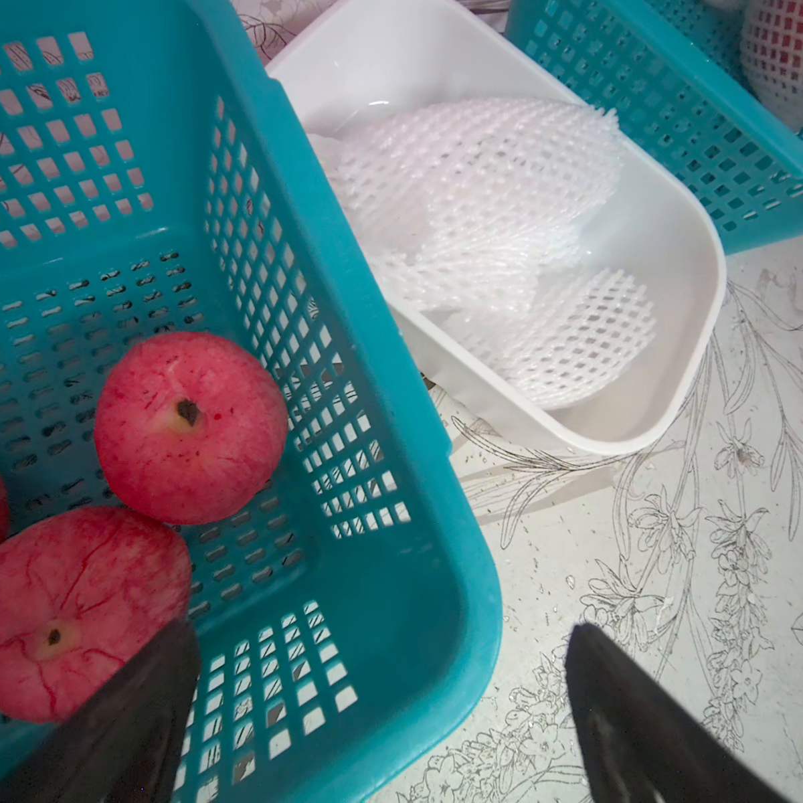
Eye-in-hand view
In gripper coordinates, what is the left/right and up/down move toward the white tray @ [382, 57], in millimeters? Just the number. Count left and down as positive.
[+2, -134]
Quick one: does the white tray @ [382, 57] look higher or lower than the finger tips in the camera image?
higher
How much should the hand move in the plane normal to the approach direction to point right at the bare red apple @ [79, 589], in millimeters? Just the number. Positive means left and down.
[+97, +29]
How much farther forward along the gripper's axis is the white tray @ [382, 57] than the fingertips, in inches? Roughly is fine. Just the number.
10
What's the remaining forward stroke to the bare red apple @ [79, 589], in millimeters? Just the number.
39
